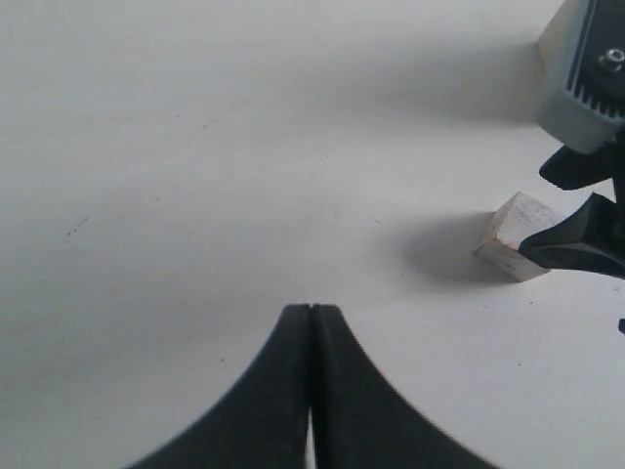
<question>I'd like the distance from the camera to the spot at pixel 260,277. Reply in plain English.</question>
<answer>The distance between the camera and the spot at pixel 260,277 comes out to 33.5cm.</answer>
<question>Is it the case that the spot at pixel 40,269 lies farther from the camera than the spot at pixel 229,46? Reply YES or NO.</question>
<answer>NO</answer>
<question>Is the spot at pixel 39,76 at a shallower depth than the spot at pixel 87,367? Reply YES or NO.</question>
<answer>NO</answer>
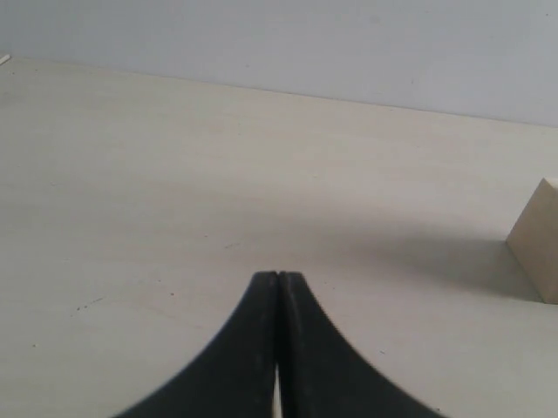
<question>I'd like the distance from the camera to the spot at pixel 436,215. Reply in plain English.</question>
<answer>The distance between the camera and the spot at pixel 436,215 comes out to 46.2cm.</answer>
<question>Is it the case that the spot at pixel 472,38 lies farther from the camera than the spot at pixel 213,300? Reply YES or NO.</question>
<answer>YES</answer>
<question>Is the spot at pixel 532,365 at a shallower depth than the spot at pixel 541,64? Reply YES or NO.</question>
<answer>YES</answer>
